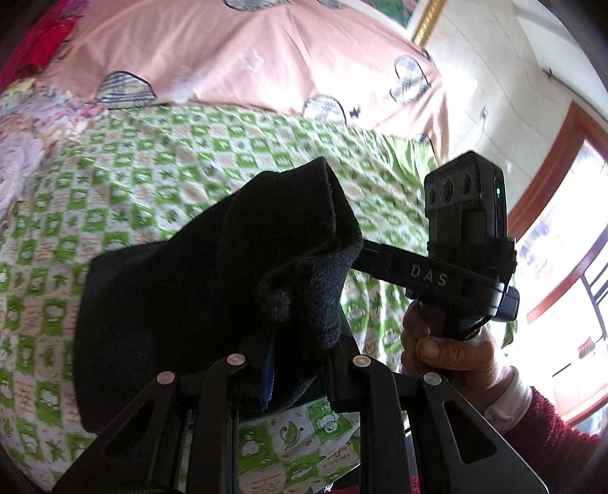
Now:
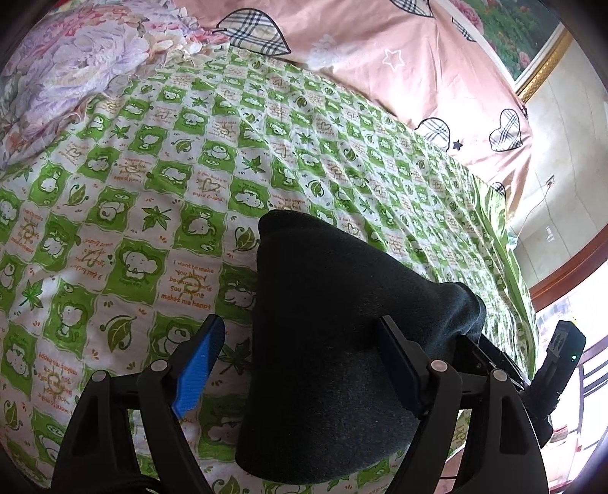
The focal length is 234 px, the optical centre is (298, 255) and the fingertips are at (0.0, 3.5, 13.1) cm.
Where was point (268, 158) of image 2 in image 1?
[128, 207]
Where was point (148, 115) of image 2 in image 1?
[51, 204]
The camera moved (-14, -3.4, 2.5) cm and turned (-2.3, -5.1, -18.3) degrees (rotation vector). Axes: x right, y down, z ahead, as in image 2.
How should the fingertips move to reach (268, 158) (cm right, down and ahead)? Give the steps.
In image 1: (128, 207)
Lens distortion: too large to triangulate
Depth ≈ 24.1 cm
Right of the camera ≈ -3.3 cm
Down from the camera ≈ -10.7 cm
From the fingertips = (right, down, depth) − fingertips = (-3.3, -10.7, 24.1) − (0.0, 3.5, 13.1) = (-3.3, -14.2, 11.0) cm
Is that point where the fingertips would close? no
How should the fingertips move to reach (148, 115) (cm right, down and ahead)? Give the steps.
In image 1: (51, 204)
Lens distortion: too large to triangulate
Depth ≈ 19.3 cm
Right of the camera ≈ -17.3 cm
Down from the camera ≈ -16.2 cm
From the fingertips = (right, down, depth) − fingertips = (-17.3, -16.2, 19.3) − (0.0, 3.5, 13.1) = (-17.3, -19.7, 6.2) cm
Is that point where the fingertips would close? no
